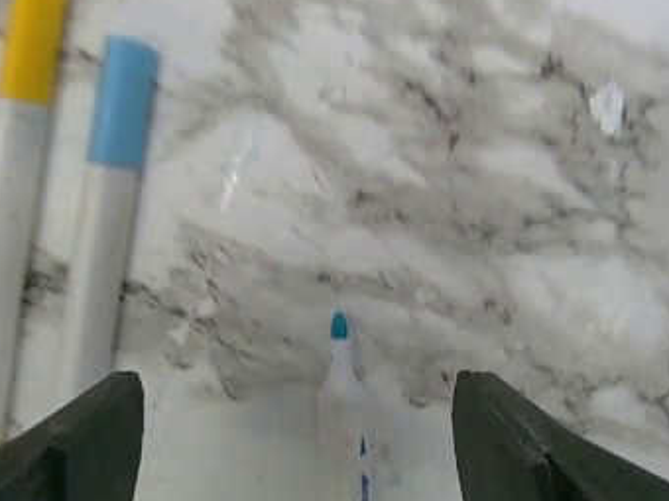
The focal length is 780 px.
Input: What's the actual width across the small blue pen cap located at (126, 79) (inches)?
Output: 0.5 in
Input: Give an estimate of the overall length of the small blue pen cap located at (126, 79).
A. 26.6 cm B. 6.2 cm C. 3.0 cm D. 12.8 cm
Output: C
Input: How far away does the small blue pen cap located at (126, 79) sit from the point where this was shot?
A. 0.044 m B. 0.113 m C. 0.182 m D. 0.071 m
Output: C
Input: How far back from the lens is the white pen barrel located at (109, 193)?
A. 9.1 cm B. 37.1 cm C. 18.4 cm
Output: C
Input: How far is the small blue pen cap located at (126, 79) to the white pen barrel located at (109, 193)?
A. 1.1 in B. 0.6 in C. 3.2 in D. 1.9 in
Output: A
